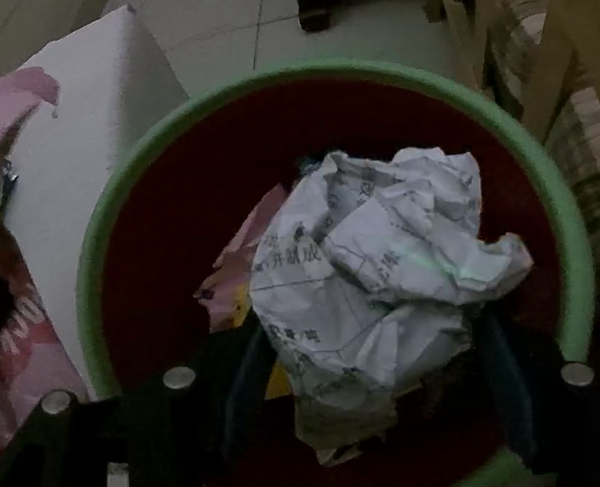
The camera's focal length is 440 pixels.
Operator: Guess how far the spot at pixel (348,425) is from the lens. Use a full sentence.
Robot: The estimated depth of the spot at pixel (348,425) from the camera is 11.3 centimeters.
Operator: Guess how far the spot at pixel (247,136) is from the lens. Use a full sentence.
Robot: The estimated depth of the spot at pixel (247,136) from the camera is 26.6 centimeters.
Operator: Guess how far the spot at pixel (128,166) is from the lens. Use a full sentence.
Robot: The estimated depth of the spot at pixel (128,166) from the camera is 22.8 centimeters.
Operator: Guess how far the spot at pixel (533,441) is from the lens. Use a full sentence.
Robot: The estimated depth of the spot at pixel (533,441) from the camera is 6.5 centimeters.
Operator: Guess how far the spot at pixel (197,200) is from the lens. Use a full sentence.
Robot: The estimated depth of the spot at pixel (197,200) from the camera is 27.3 centimeters.
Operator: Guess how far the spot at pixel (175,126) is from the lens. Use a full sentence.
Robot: The estimated depth of the spot at pixel (175,126) from the camera is 23.6 centimeters.
